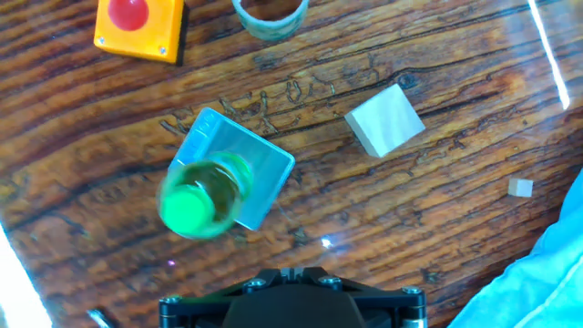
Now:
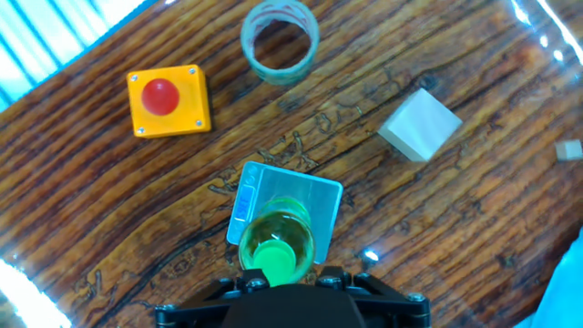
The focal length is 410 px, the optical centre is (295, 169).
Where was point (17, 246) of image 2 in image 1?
out of view
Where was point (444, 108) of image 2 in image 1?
[412, 111]
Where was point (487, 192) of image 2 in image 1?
[431, 206]
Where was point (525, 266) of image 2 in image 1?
[446, 287]
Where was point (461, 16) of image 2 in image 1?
[458, 23]
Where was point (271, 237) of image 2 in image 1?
[193, 183]
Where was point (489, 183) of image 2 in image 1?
[436, 198]
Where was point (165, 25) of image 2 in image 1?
out of view
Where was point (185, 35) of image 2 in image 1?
out of view
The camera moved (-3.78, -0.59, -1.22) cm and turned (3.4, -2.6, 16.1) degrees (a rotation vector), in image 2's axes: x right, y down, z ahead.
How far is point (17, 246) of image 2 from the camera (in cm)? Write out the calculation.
In image 1: out of view, so can't triangulate
Estimated depth ≈ 52.0 cm
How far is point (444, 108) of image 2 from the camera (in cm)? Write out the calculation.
In image 1: (412, 111)
Lens distortion: small
Without the rotation = (412, 111) rotated by (-3.4, 2.6, -16.1) degrees = (414, 102)
Shift in x = 414 − 444 = -30 px
Pixels from centre = 414 − 295 = 119 px
Depth = (focal length × move right − pixels from centre × move ahead) ÷ shift = (410 × (-3.78) − 119 × (-1.22)) ÷ (-30) = (-1549.8 − (-145.18)) ÷ (-30) = -1404.62 ÷ (-30) = 46.8 cm
